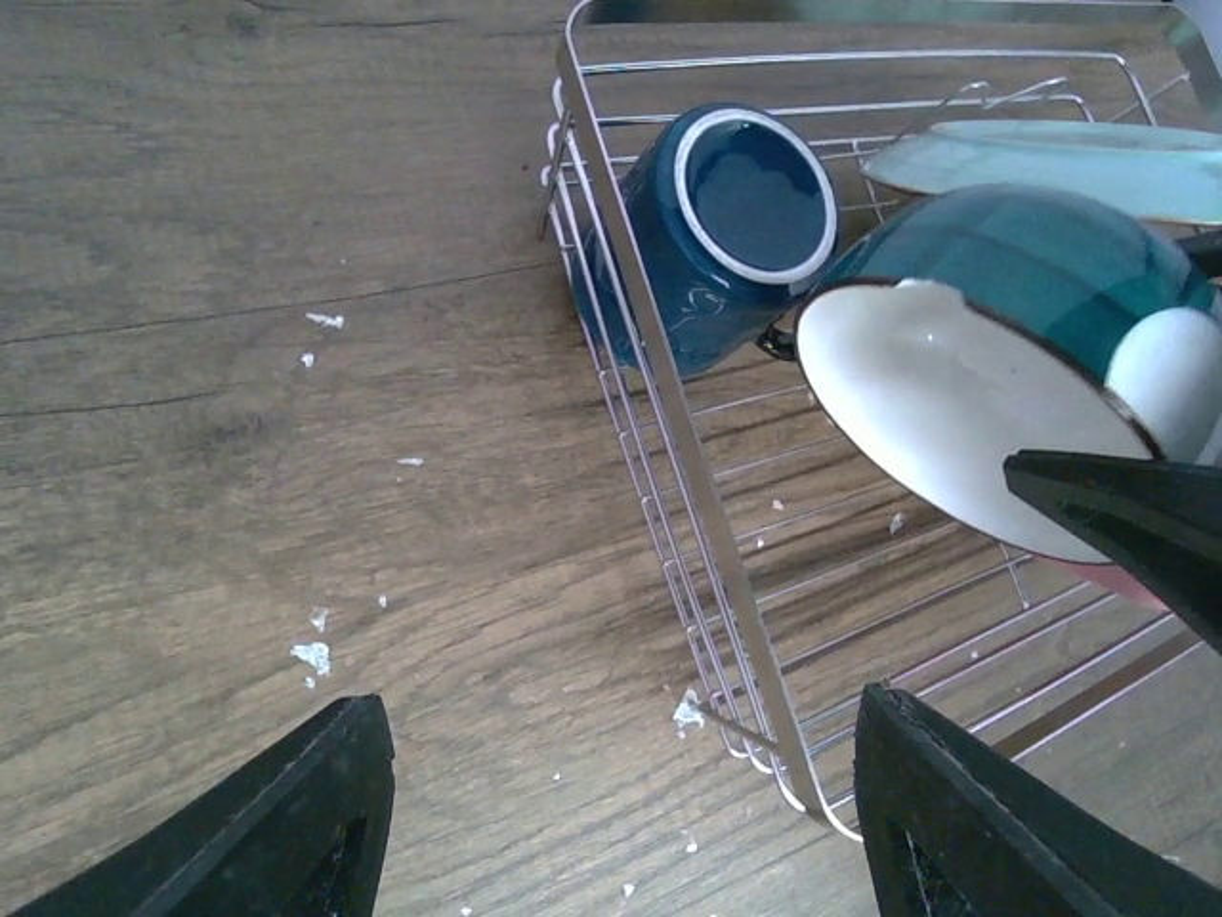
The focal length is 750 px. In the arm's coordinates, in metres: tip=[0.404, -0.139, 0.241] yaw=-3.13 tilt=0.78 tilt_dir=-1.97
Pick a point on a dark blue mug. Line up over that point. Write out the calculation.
Dark blue mug: at (707, 220)
Spot straight below the gripper: (417, 691)
Offset right in the picture ~ 0.078 m
Offset up in the picture ~ 0.161 m
Picture right, in the arm's axes = (cos(yaw), sin(yaw)) = (cos(-3.13), sin(-3.13)) = (-1.000, -0.012)
Picture up, in the arm's axes = (-sin(yaw), cos(yaw)) = (0.012, -1.000)
Move = offset right * picture right + offset up * picture up = 0.078 * (-1.000, -0.012) + 0.161 * (0.012, -1.000) = (-0.076, -0.162) m
Goal = tip + move = (0.404, -0.139) + (-0.076, -0.162) = (0.328, -0.301) m
Length of the move = sqrt((-0.076)**2 + (-0.162)**2) = 0.179 m
Lined up to begin with (within 0.02 m)? 0.179 >= 0.02, so no
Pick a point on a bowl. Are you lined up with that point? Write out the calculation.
Bowl: at (955, 383)
Spot straight below the gripper: (417, 691)
Offset right in the picture ~ 0.115 m
Offset up in the picture ~ 0.081 m
Picture right, in the arm's axes = (cos(yaw), sin(yaw)) = (cos(-3.13), sin(-3.13)) = (-1.000, -0.012)
Picture up, in the arm's axes = (-sin(yaw), cos(yaw)) = (0.012, -1.000)
Move = offset right * picture right + offset up * picture up = 0.115 * (-1.000, -0.012) + 0.081 * (0.012, -1.000) = (-0.114, -0.082) m
Goal = tip + move = (0.404, -0.139) + (-0.114, -0.082) = (0.290, -0.221) m
Length of the move = sqrt((-0.114)**2 + (-0.082)**2) = 0.140 m
Lined up (within 0.02 m)? 0.140 >= 0.02, so no
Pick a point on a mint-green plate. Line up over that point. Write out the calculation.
Mint-green plate: at (1070, 163)
Spot straight below the gripper: (417, 691)
Offset right in the picture ~ 0.239 m
Offset up in the picture ~ 0.211 m
Picture right, in the arm's axes = (cos(yaw), sin(yaw)) = (cos(-3.13), sin(-3.13)) = (-1.000, -0.012)
Picture up, in the arm's axes = (-sin(yaw), cos(yaw)) = (0.012, -1.000)
Move = offset right * picture right + offset up * picture up = 0.239 * (-1.000, -0.012) + 0.211 * (0.012, -1.000) = (-0.236, -0.214) m
Goal = tip + move = (0.404, -0.139) + (-0.236, -0.214) = (0.168, -0.353) m
Length of the move = sqrt((-0.236)**2 + (-0.214)**2) = 0.319 m
Lined up to begin with (within 0.02 m)? 0.319 >= 0.02, so no
